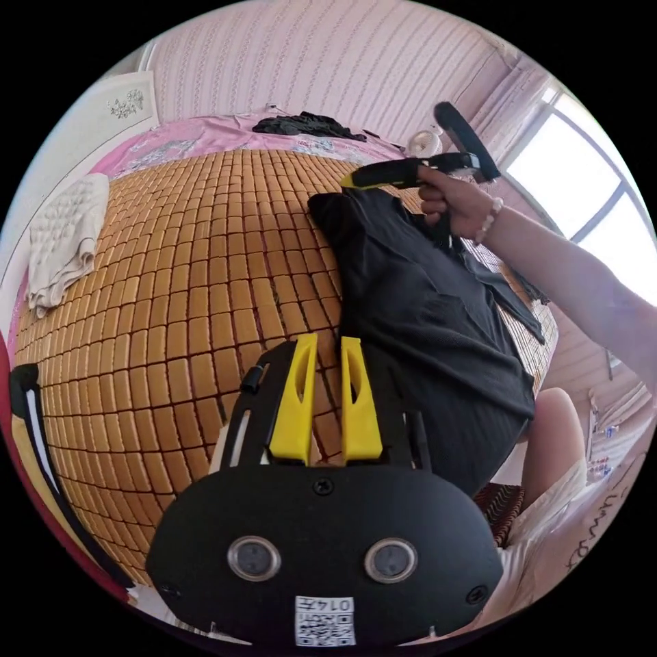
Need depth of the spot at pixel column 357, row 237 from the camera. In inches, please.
It's 11in away.
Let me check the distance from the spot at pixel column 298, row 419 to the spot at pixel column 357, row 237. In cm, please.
Around 27cm, point to point.
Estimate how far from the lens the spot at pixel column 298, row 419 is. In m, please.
I'd estimate 0.07m.
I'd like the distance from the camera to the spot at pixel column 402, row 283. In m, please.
Roughly 0.30m from the viewpoint.
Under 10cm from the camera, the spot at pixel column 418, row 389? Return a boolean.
False
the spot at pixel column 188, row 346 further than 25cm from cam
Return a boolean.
False
